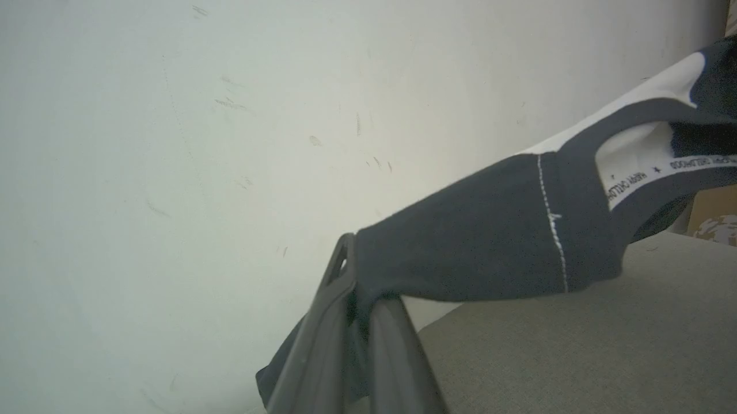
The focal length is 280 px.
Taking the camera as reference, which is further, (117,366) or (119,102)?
(117,366)

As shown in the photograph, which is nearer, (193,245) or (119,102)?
(119,102)

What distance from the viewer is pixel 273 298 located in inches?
15.56

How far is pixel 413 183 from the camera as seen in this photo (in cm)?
43.5

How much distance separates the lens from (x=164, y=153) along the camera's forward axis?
307mm

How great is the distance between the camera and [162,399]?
0.37 m

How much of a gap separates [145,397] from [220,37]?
0.46 m

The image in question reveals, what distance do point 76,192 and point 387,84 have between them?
37.7 centimetres

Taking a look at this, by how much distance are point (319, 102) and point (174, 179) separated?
0.624ft

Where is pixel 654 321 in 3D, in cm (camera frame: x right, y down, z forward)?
(30.0, 12.7, 27.7)

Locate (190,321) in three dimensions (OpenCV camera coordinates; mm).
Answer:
(-227, 158, 360)

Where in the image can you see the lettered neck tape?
(633, 183)

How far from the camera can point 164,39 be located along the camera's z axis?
0.28 meters

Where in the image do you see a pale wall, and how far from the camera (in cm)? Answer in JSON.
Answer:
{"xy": [172, 114], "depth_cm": 30.1}

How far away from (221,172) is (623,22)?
2.467 ft

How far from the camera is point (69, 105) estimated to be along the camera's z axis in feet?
0.87

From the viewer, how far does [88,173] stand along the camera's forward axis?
285 millimetres

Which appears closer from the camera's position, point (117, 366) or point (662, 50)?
point (117, 366)

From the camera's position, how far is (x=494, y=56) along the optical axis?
1.402ft
